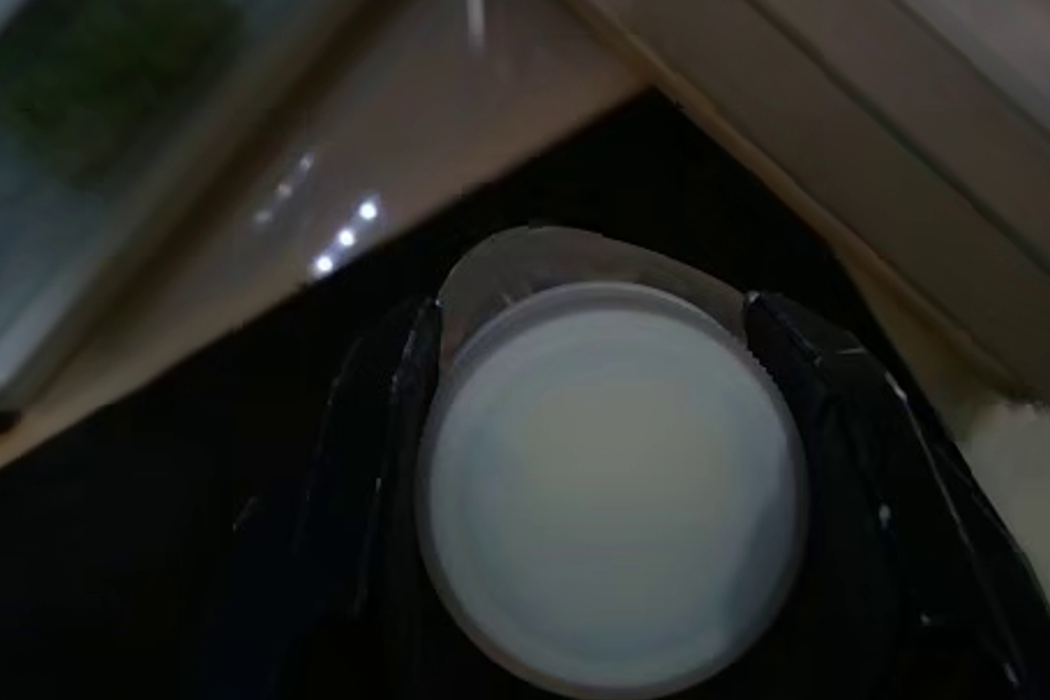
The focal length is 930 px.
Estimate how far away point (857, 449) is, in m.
0.075
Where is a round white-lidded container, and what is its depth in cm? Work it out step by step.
Pixel: (608, 488)
Edges: (421, 444), (807, 494)
Size in pixels = sqrt((807 - 421)^2 + (494 - 444)^2) = 389 px
Physical size: about 3.4 cm
Distance = focal length * physical size / size in pixels = 930 * 3.4 / 389 = 8.1 cm
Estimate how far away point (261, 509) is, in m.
0.069
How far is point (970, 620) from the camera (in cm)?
6.3
